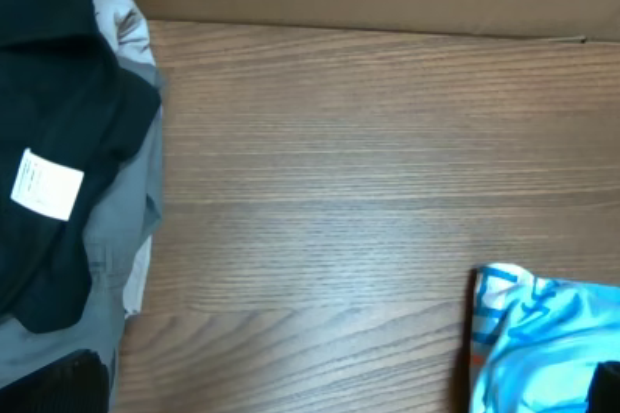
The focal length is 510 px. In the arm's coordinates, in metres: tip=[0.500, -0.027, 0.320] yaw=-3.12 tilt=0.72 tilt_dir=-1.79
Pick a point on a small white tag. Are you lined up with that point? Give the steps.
Small white tag: pixel (45, 186)
Going straight down, the gripper lands at: (263, 335)
Gap right in the picture ≈ -0.117 m
Gap up in the picture ≈ 0.074 m
Picture right, in the arm's axes = (cos(yaw), sin(yaw)) = (cos(-3.12), sin(-3.12)) = (-1.000, -0.022)
Picture up, in the arm's axes = (-sin(yaw), cos(yaw)) = (0.022, -1.000)
Move = gap right * picture right + gap up * picture up = -0.117 * (-1.000, -0.022) + 0.074 * (0.022, -1.000) = (0.119, -0.071) m
Target = tip + move = (0.500, -0.027) + (0.119, -0.071) = (0.619, -0.098) m
Distance to move = sqrt(0.119^2 + (-0.071)^2) = 0.139 m
Lined up (within 0.02 m)? 0.139 >= 0.02, so no
